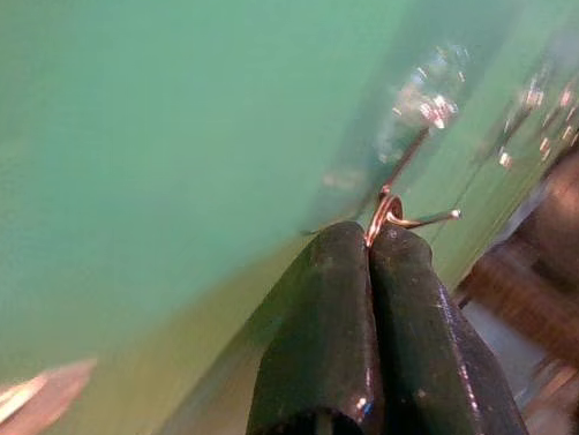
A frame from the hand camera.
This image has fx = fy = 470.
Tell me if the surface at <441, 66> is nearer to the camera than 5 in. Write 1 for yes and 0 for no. 1
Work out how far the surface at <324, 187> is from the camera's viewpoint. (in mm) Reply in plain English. The depth of the surface at <324, 187> is 96 mm.
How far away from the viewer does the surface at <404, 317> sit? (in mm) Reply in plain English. The surface at <404, 317> lies at roughly 65 mm from the camera.
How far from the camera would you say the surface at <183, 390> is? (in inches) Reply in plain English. The distance between the lens and the surface at <183, 390> is 4.0 in.
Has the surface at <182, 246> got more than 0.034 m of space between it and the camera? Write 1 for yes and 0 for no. 1
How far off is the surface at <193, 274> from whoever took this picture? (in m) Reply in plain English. In this image, the depth of the surface at <193, 274> is roughly 0.077 m.
